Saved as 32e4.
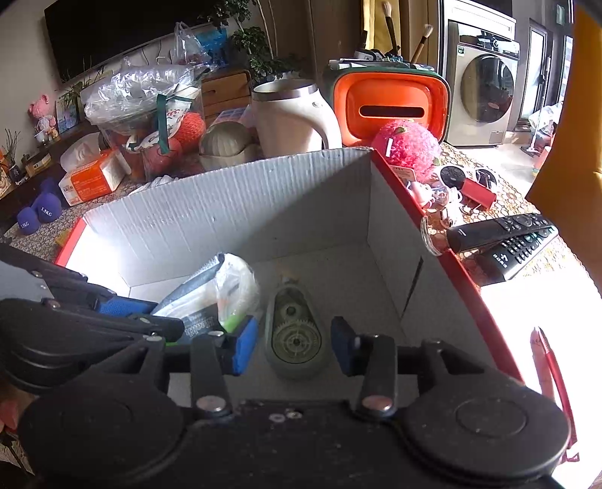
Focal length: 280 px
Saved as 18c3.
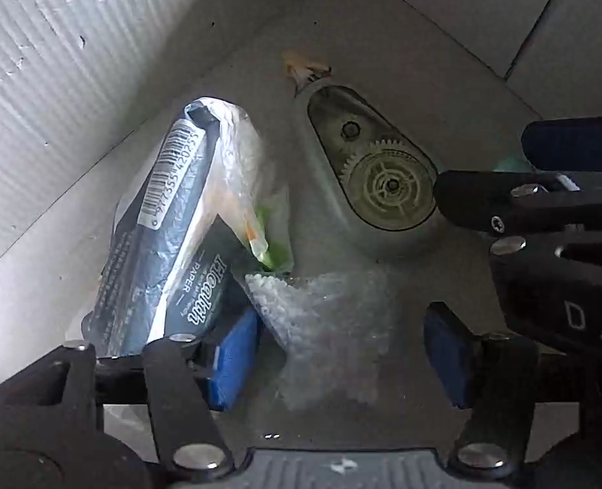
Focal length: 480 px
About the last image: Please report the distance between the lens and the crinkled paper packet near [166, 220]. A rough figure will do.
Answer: 13 centimeters
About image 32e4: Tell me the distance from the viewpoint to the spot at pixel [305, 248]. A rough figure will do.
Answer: 28 centimeters
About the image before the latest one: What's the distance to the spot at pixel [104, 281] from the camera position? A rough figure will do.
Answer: 23 centimeters
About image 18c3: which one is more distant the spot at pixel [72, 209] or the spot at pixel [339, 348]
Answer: the spot at pixel [72, 209]
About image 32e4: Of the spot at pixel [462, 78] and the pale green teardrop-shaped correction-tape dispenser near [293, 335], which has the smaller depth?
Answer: the pale green teardrop-shaped correction-tape dispenser near [293, 335]
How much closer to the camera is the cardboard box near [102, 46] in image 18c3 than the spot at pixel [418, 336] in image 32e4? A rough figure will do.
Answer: 3 centimeters
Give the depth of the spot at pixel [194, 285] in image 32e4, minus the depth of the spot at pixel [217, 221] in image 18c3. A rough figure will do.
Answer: 5 centimeters
